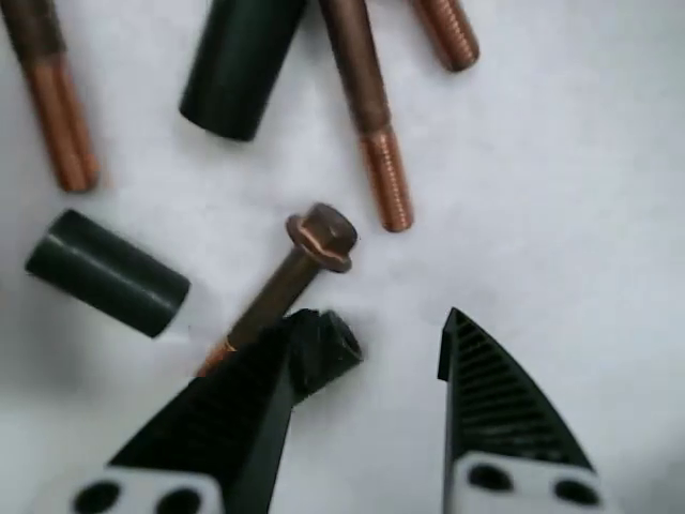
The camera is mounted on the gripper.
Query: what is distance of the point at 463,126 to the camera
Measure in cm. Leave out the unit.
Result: 13.7
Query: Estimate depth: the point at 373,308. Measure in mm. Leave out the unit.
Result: 157
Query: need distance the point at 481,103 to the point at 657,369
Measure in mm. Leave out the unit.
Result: 133
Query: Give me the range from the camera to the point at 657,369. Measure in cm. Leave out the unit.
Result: 18.9
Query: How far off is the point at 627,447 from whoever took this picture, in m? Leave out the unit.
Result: 0.205
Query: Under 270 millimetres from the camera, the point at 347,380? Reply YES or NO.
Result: YES
